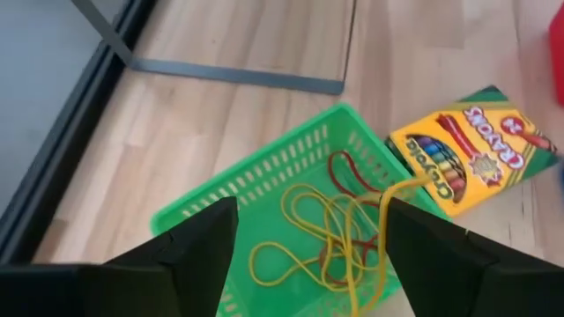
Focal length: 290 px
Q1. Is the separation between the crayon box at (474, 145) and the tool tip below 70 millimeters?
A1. no

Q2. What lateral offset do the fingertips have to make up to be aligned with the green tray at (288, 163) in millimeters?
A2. 7 millimeters left

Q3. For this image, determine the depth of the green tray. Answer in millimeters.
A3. 215 millimeters

